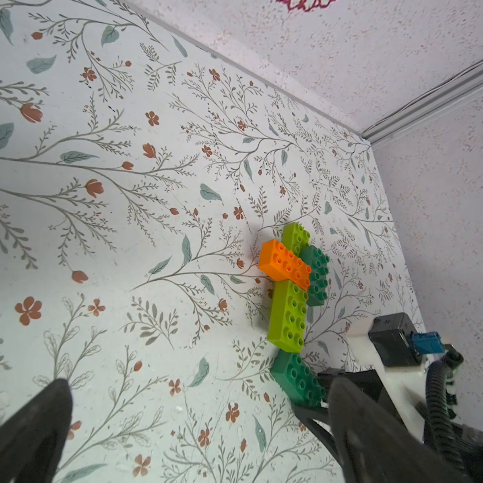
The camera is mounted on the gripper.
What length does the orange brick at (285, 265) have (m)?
Around 0.071m
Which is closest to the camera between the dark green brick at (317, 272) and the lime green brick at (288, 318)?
The lime green brick
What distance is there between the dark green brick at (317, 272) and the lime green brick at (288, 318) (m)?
Around 0.080m
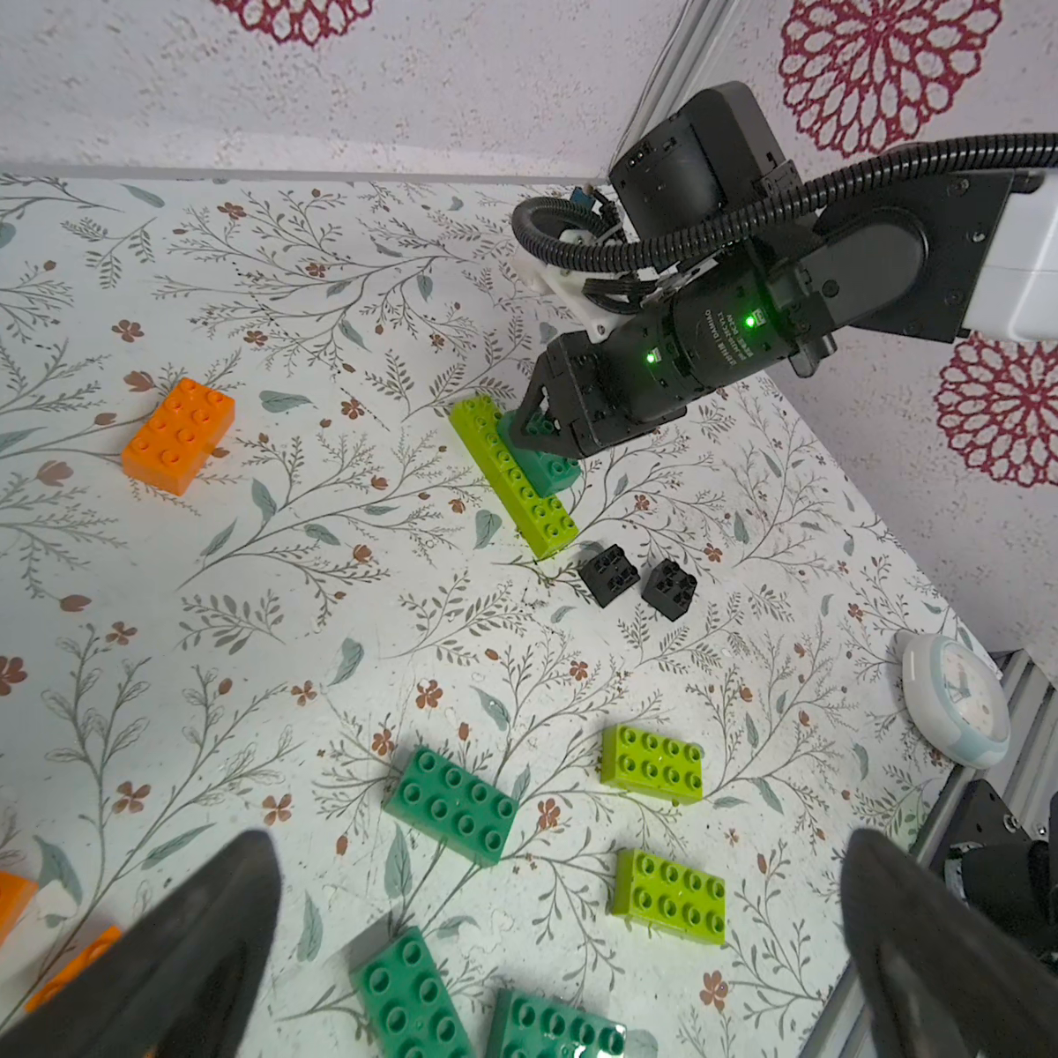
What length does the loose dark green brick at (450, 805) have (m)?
Around 0.063m
